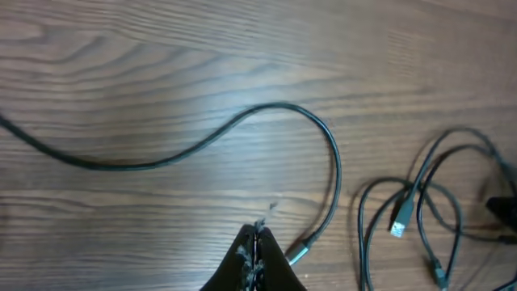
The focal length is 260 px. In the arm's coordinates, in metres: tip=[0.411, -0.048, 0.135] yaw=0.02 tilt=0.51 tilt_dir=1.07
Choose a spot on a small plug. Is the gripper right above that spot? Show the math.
Small plug: at (405, 213)
Going straight down, the gripper lands at: (215, 179)
Error right in the picture ≈ 0.201 m
Error up in the picture ≈ -0.041 m
Picture right, in the arm's axes = (cos(yaw), sin(yaw)) = (cos(0.02), sin(0.02)) = (1.000, 0.020)
Picture up, in the arm's axes = (-sin(yaw), cos(yaw)) = (-0.020, 1.000)
Move = error right · picture right + error up · picture up = 0.201 · (1.000, 0.020) + (-0.041) · (-0.020, 1.000) = (0.202, -0.037) m
New position = tip + move = (0.411, -0.048) + (0.202, -0.037) = (0.613, -0.085) m
Length of the move = √(0.202² + (-0.037)²) = 0.205 m
Lined up (within 0.02 m)? 0.205 ≥ 0.02, so no
